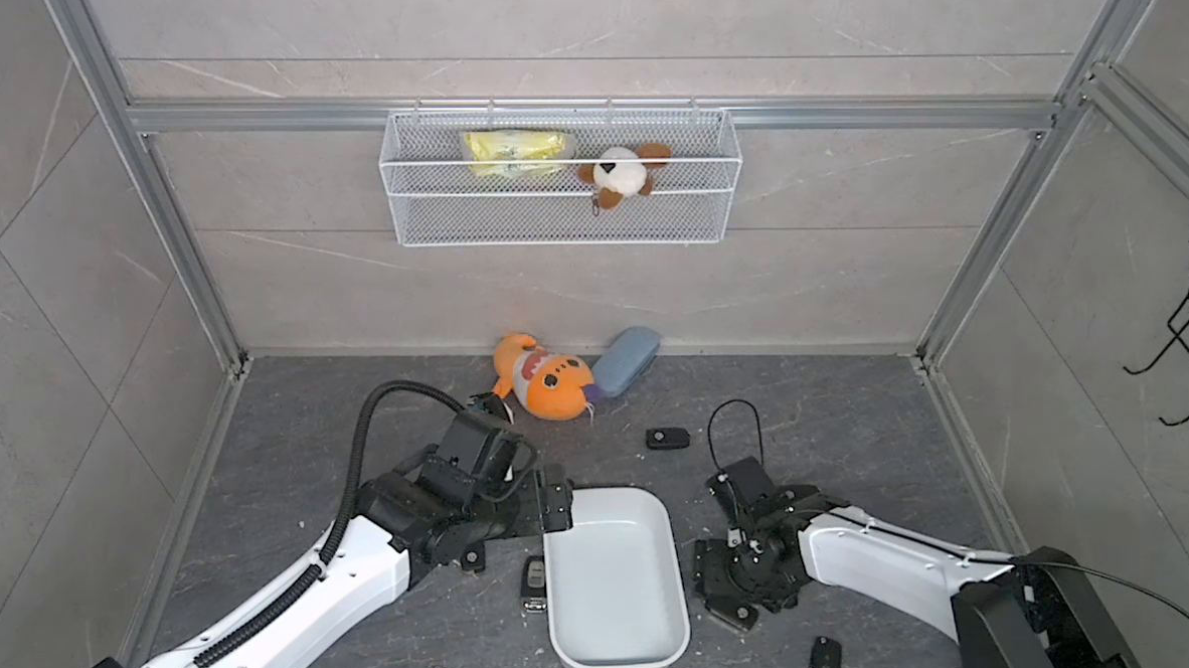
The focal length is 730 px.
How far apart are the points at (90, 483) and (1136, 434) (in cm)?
122.7
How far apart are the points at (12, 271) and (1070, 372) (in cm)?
127.5
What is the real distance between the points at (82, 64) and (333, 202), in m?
0.323
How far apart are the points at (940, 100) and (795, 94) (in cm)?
18.6
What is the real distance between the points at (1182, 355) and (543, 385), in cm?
74.4
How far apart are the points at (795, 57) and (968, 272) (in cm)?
46.9
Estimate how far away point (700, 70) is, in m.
0.906
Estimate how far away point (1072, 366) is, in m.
0.974
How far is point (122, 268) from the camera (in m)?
0.966
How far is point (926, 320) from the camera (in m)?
1.232
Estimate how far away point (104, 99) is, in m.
0.900
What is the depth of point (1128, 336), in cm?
85.4
